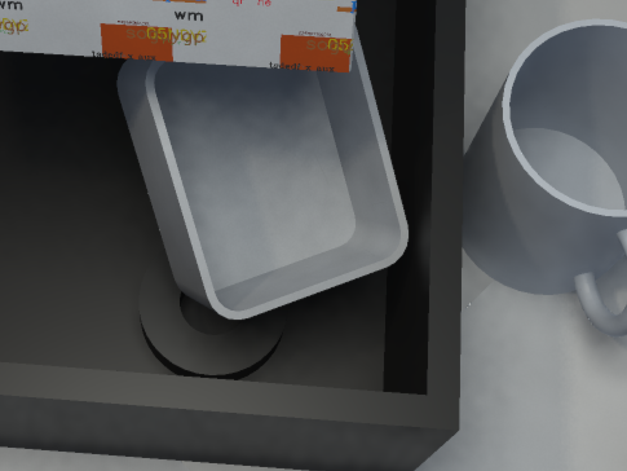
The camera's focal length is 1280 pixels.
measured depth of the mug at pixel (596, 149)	65.2 cm
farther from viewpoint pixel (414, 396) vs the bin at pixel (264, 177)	The bin at pixel (264, 177)
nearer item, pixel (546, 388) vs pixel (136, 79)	Pixel (136, 79)
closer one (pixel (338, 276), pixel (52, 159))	Pixel (338, 276)
